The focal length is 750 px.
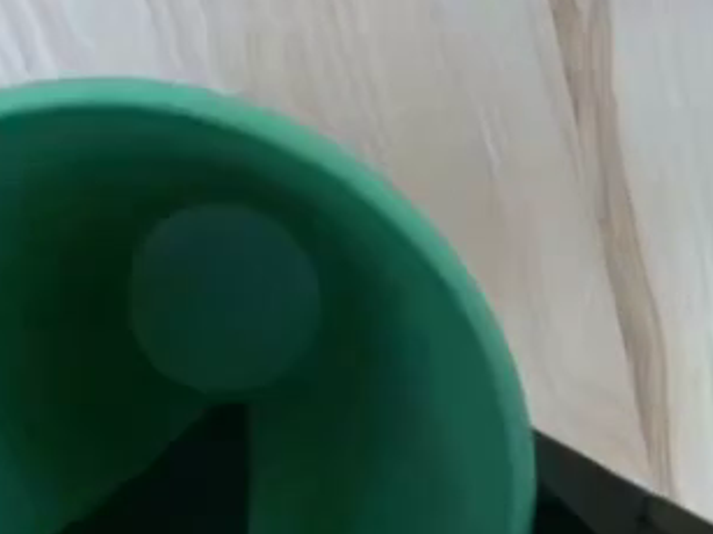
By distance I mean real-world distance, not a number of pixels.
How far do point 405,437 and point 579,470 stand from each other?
0.100 feet

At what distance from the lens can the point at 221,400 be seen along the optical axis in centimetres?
17.7

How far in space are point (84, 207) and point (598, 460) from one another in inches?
6.04

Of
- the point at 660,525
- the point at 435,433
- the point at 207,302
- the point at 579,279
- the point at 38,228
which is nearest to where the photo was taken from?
the point at 660,525

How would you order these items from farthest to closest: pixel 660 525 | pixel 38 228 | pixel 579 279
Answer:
pixel 579 279 → pixel 38 228 → pixel 660 525

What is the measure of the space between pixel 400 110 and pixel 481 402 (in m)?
0.13

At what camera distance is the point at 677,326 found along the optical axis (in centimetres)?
20.6

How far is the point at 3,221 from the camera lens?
4.11 inches

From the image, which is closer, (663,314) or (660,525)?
(660,525)

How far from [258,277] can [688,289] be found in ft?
0.37

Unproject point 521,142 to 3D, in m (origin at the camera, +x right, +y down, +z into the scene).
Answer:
(0.041, -0.031, 0.196)

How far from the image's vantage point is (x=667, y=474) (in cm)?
21.2

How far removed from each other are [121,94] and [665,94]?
16.6cm

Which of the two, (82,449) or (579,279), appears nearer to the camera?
(82,449)

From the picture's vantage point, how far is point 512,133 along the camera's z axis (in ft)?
0.64

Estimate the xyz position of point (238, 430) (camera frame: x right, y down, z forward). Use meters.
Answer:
(-0.015, 0.021, 0.093)

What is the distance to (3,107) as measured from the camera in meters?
0.07

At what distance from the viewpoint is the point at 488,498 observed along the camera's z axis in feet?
0.26

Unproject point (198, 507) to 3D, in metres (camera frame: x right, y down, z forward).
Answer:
(-0.015, 0.023, 0.071)

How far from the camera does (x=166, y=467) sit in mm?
79

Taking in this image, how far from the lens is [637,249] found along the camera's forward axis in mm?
203

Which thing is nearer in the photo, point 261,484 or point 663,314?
point 261,484

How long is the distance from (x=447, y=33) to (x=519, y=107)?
2.6cm
